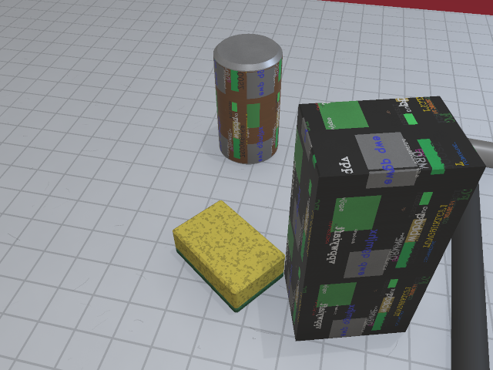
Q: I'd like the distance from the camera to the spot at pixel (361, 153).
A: Approx. 0.244 metres.
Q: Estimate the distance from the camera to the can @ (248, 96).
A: Approx. 0.435 metres.
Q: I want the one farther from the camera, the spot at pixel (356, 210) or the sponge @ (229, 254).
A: The sponge @ (229, 254).
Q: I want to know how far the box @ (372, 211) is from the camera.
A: Approx. 0.255 metres.
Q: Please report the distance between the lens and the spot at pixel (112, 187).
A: Approx. 0.479 metres.
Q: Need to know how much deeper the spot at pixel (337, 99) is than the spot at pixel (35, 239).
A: Approx. 0.155 metres.
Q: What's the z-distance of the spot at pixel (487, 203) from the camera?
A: Approx. 0.459 metres.
